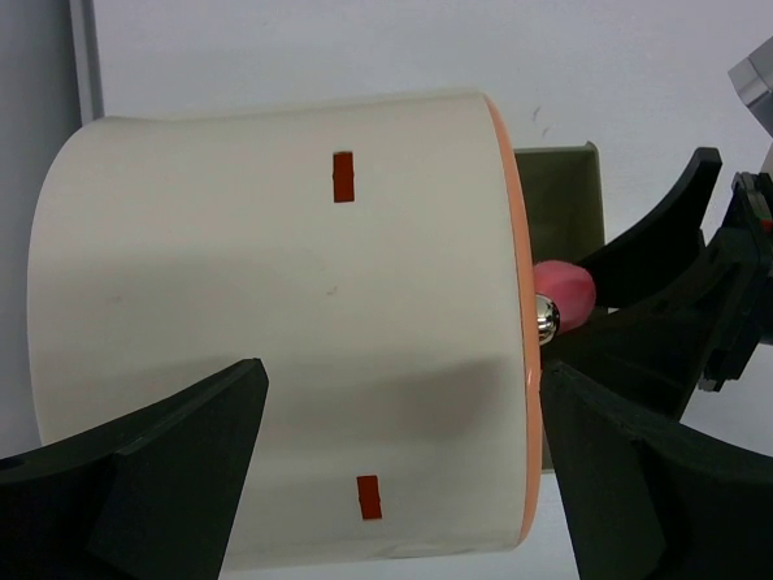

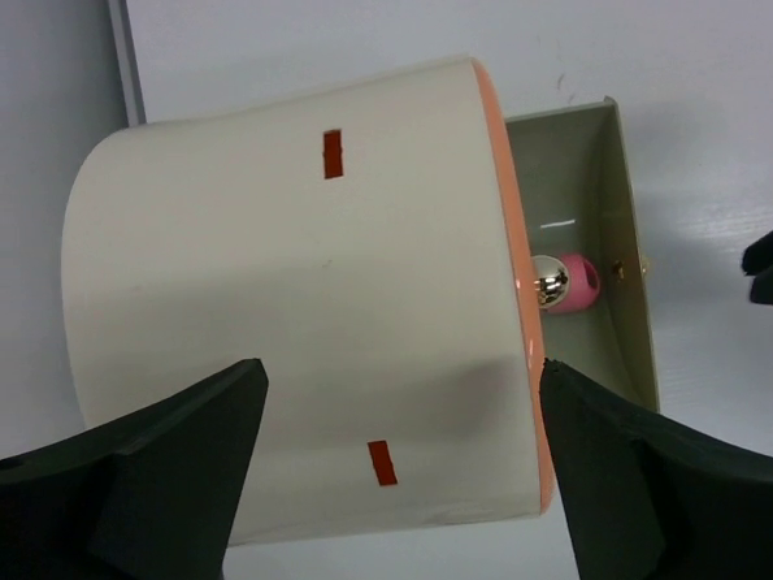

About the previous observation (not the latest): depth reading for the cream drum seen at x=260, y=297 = 168 millimeters
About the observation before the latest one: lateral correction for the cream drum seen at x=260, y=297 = 46 millimeters to the left
